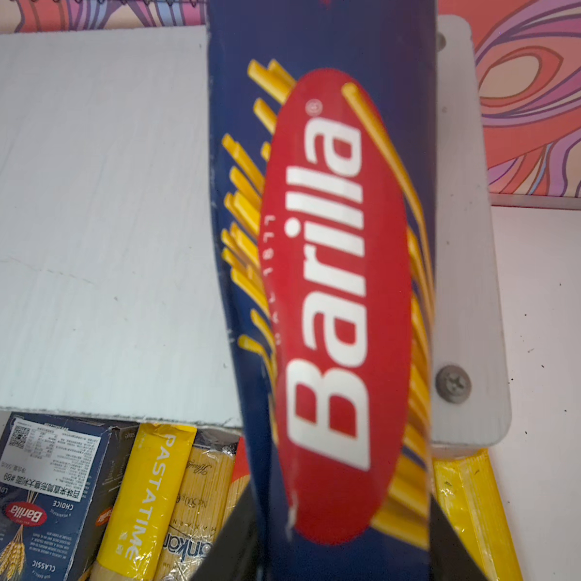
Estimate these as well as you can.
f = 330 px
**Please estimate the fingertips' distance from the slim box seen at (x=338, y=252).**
The gap is 6.5 centimetres.

